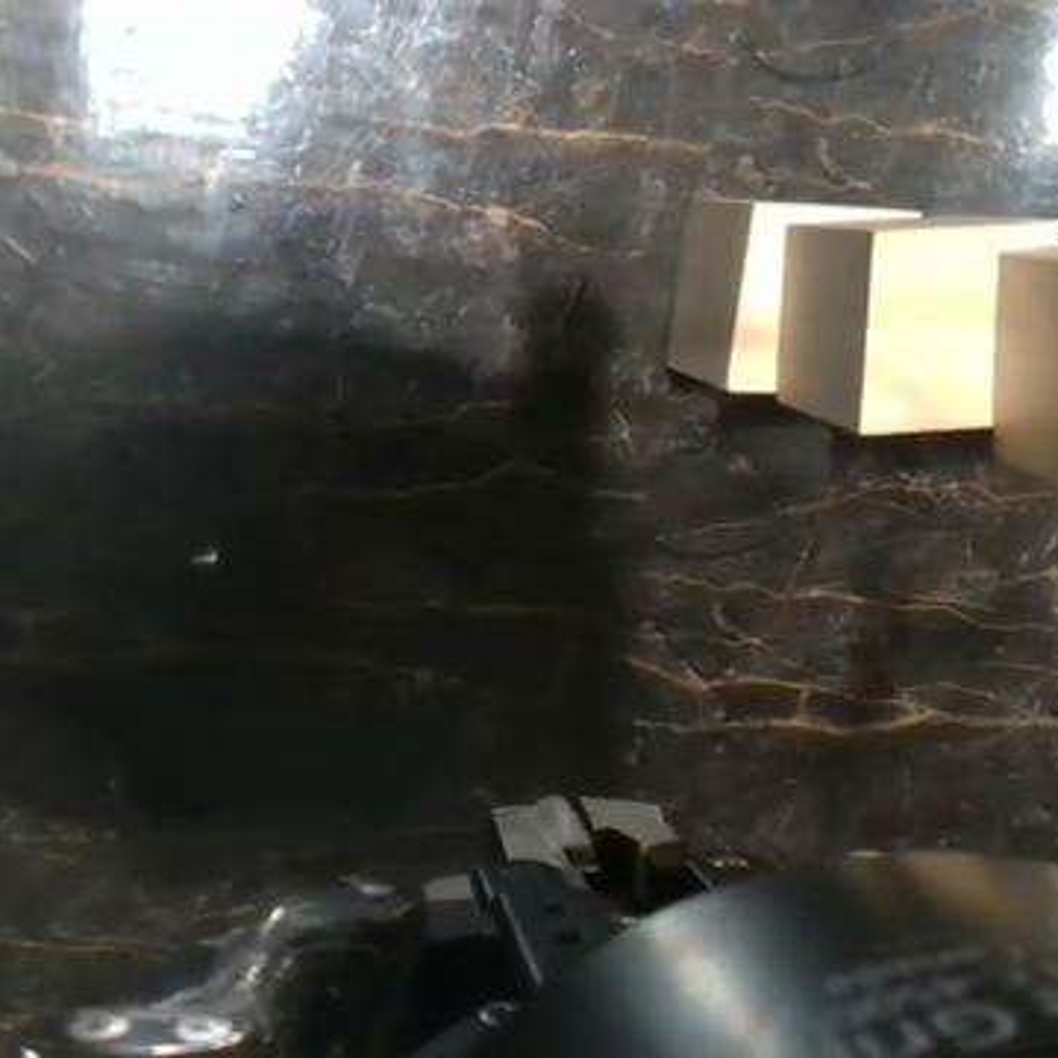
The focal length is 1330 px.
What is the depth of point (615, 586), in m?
0.431
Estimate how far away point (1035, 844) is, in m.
0.477
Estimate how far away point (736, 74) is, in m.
0.390
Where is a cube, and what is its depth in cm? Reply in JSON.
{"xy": [891, 280], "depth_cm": 31.3}
